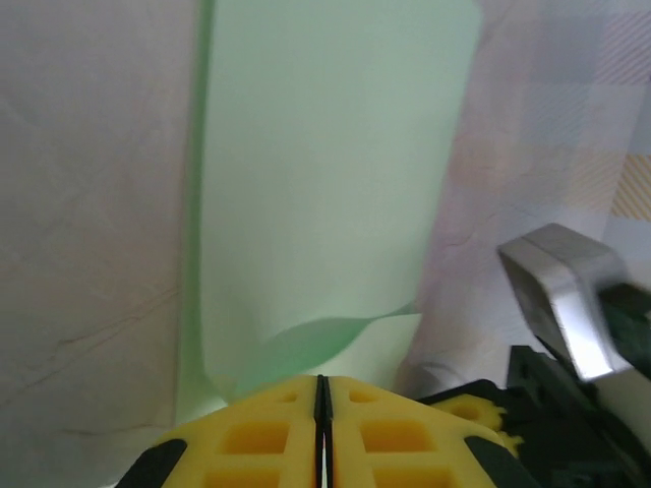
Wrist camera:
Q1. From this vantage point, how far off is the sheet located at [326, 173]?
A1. 102 mm

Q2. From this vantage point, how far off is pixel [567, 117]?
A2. 252 mm

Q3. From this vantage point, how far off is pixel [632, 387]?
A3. 127 mm

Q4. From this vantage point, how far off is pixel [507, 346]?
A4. 291 mm

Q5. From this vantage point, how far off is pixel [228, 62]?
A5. 74 mm

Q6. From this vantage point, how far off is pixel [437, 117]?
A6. 135 mm

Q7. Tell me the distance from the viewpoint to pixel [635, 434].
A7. 134 mm

